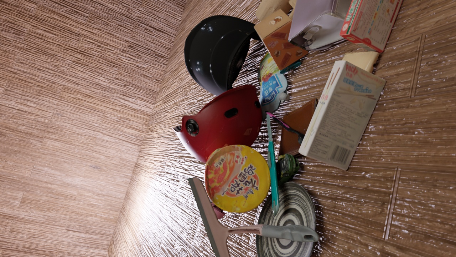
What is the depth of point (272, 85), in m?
0.811
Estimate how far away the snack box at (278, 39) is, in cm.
76.6
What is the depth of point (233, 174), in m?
0.659
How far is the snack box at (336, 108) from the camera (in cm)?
51.6
